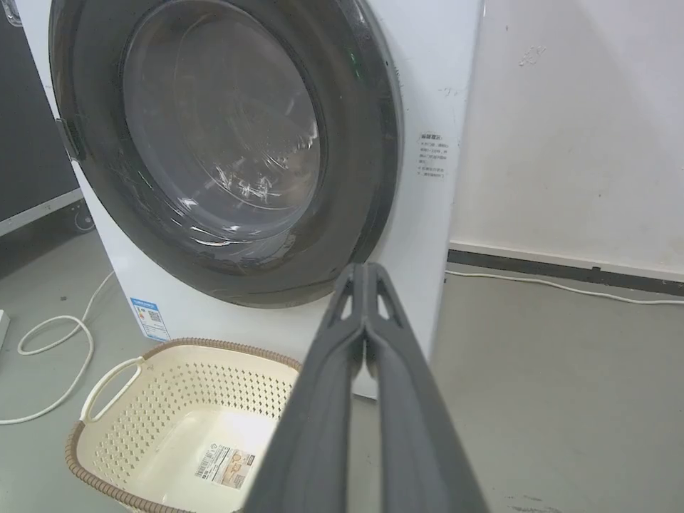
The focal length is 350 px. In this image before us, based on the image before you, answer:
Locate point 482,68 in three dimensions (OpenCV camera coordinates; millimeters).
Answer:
(319, -432, 770)

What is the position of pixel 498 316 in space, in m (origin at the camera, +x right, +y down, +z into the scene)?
(0.387, 0.150, 0.846)

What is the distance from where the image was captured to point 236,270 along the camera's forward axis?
505 mm

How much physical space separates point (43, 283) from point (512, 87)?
1393 mm

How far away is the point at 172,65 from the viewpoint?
464 millimetres

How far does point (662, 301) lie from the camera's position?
846 mm

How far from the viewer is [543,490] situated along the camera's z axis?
0.512 meters

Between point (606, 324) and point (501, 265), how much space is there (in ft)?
0.955

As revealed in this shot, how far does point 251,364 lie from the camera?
58.9 centimetres

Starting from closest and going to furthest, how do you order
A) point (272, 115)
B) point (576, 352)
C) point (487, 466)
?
point (272, 115), point (487, 466), point (576, 352)

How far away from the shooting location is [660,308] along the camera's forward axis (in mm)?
834

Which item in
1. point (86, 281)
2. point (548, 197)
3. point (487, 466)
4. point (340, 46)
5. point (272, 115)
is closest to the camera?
point (340, 46)

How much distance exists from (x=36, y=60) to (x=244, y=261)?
0.423 meters

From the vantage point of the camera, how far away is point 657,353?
716 mm

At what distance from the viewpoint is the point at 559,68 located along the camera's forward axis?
0.718 meters

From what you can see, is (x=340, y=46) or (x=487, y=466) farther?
(x=487, y=466)

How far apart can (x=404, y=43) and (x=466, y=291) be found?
2.394 ft

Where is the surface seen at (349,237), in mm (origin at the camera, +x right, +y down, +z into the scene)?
(8, -22, 406)

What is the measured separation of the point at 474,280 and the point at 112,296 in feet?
3.319

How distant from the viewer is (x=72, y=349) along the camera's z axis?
0.804m

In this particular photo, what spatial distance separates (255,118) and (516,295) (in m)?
0.788

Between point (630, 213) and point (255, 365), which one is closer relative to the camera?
point (255, 365)
